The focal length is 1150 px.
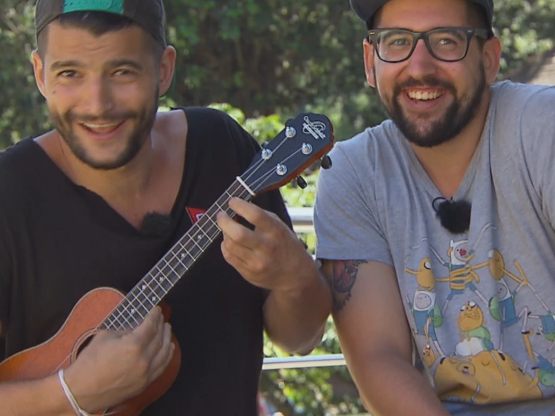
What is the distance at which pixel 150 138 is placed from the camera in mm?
2576

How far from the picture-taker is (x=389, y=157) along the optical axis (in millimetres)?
2623

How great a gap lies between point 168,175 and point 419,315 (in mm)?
627

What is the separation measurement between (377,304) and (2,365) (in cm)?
79

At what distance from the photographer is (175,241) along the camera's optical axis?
2423 mm

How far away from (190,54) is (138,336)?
950 cm

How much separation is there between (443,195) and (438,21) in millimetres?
387

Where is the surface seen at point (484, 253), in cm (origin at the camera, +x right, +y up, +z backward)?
(44, -10, -241)

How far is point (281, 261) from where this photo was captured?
2.22 m

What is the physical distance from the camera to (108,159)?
2359 millimetres

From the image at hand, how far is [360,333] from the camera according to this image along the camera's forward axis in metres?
2.50

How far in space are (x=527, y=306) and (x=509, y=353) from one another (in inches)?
4.3

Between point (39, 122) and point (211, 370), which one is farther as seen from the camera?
point (39, 122)

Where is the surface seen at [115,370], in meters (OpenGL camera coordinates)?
(-0.29, -0.30, -2.14)

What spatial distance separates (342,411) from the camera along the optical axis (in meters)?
8.11

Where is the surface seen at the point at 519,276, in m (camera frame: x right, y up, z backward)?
(0.51, -0.15, -2.40)

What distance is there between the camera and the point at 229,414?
246cm

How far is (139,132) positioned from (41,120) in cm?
873

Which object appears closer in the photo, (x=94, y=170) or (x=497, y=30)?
(x=94, y=170)

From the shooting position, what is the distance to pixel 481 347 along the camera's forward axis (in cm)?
237

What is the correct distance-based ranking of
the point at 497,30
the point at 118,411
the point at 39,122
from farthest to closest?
the point at 497,30 > the point at 39,122 > the point at 118,411

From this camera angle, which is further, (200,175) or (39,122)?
(39,122)

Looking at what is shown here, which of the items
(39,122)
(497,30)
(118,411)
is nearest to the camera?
(118,411)
